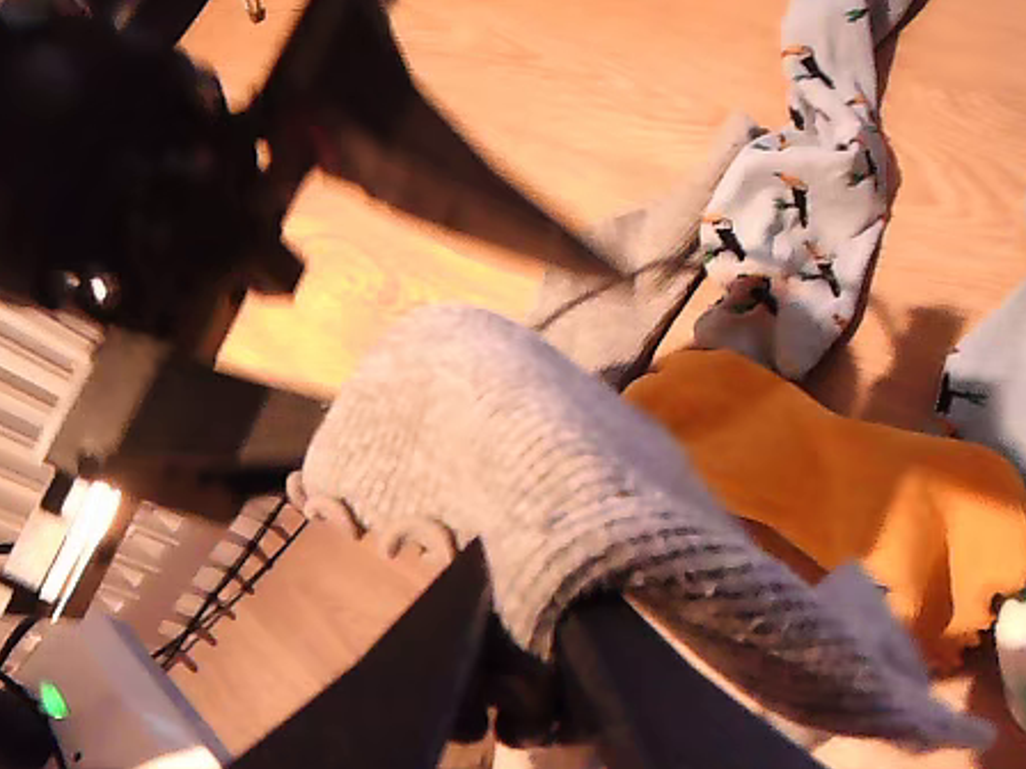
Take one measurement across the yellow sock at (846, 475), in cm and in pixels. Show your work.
True size: about 16.6 cm
Edges: (679, 356), (1012, 594)
Apparent size = sqrt((1012 - 679)^2 + (594 - 356)^2) = 409 px
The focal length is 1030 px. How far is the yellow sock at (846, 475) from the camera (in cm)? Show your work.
Distance = focal length * true size / apparent size = 1030 * 16.6 / 409 = 41.8 cm
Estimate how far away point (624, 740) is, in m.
0.083
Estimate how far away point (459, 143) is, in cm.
21.7
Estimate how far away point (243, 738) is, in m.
1.436
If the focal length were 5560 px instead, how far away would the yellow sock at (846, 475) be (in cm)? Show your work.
Distance = focal length * true size / apparent size = 5560 * 16.6 / 409 = 225.7 cm
